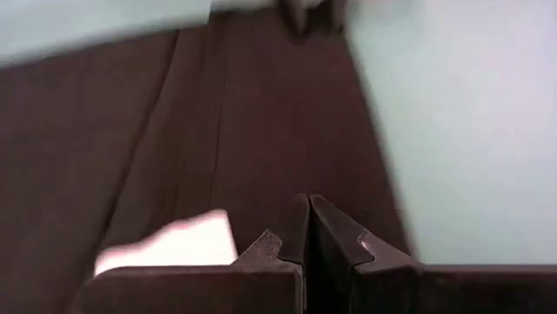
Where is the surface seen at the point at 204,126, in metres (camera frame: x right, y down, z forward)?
(-0.046, -0.020, 0.171)

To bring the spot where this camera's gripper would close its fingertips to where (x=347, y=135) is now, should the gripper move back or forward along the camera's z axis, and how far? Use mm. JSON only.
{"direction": "forward", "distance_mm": 38}

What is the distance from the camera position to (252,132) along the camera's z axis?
0.161 m

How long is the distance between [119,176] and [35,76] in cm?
15.2

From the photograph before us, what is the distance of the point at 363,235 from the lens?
0.072m

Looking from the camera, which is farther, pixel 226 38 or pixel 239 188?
pixel 226 38

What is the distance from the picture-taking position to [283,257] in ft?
0.199

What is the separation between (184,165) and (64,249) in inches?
2.75

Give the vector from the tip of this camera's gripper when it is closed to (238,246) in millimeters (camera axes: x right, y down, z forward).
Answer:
(-29, 19, 13)

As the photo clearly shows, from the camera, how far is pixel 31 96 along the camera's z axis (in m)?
0.214

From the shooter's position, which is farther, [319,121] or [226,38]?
[226,38]

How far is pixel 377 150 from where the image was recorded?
0.140 metres

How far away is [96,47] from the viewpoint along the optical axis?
9.55 inches

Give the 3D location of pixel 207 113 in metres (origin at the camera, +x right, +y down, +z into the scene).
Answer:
(-0.046, -0.028, 0.177)

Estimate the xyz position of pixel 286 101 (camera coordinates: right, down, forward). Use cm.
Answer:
(0.3, -3.5, 17.0)

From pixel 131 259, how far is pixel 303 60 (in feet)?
0.504

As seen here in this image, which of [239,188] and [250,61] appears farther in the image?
[250,61]

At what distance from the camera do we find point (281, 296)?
0.036 meters

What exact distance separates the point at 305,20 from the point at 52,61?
217mm

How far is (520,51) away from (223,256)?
20.1 cm

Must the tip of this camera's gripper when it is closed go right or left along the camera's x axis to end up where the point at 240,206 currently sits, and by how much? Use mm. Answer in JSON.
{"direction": "left", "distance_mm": 30}

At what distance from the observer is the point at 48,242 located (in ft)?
0.463

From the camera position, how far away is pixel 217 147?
160mm

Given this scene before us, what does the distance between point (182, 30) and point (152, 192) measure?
153mm

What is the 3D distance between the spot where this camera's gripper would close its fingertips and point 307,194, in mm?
23
